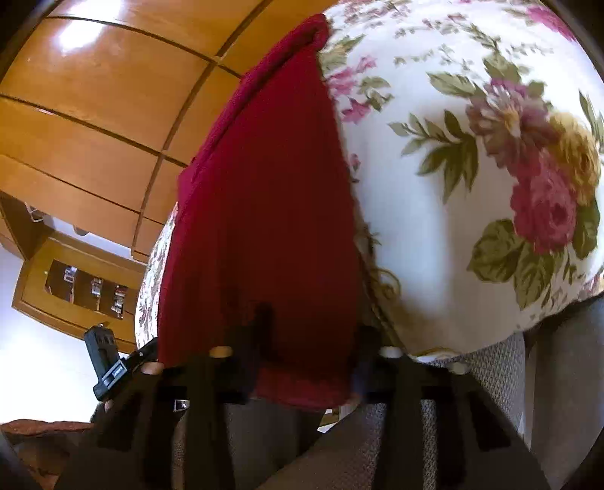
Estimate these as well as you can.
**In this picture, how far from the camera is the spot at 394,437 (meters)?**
Around 0.041m

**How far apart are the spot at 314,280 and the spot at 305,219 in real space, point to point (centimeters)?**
Around 3.3cm

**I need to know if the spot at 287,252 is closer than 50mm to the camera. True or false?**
False

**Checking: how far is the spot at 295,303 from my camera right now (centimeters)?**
Around 11.6cm

